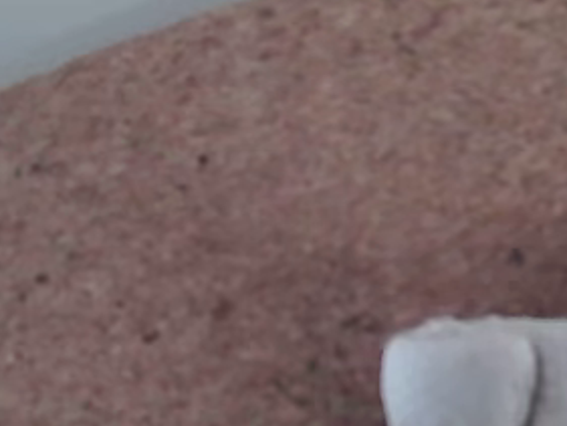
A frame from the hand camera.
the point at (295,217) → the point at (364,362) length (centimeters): 1.5
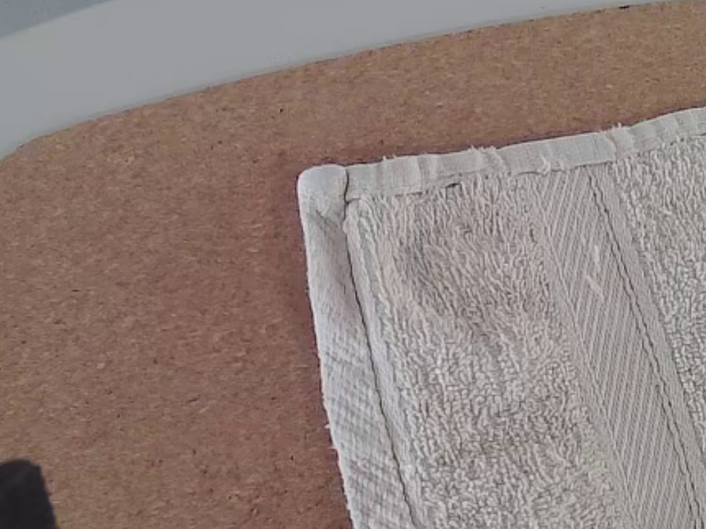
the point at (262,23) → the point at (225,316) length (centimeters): 9.3
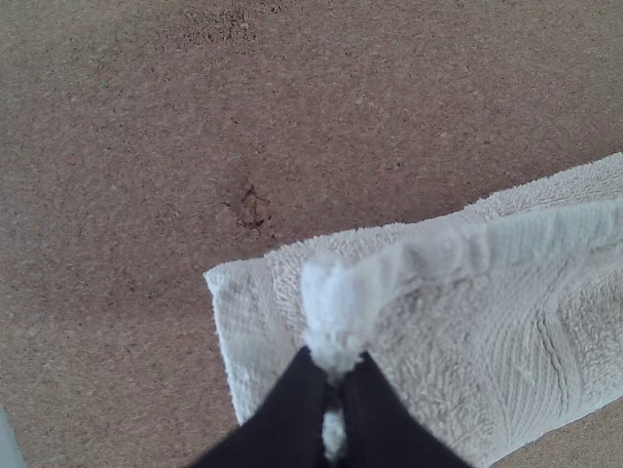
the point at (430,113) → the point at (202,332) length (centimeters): 11.3
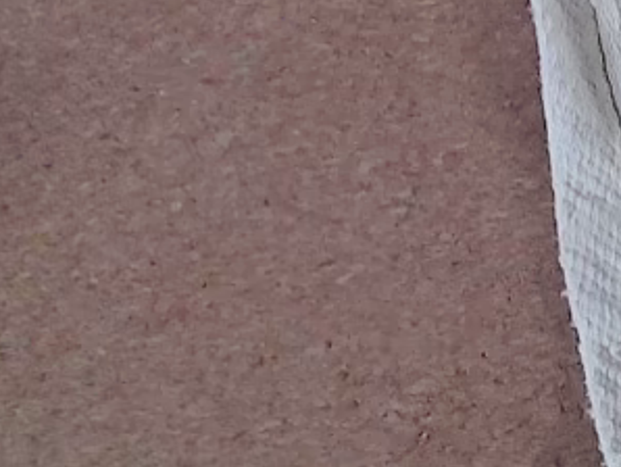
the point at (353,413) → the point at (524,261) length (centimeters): 3.7
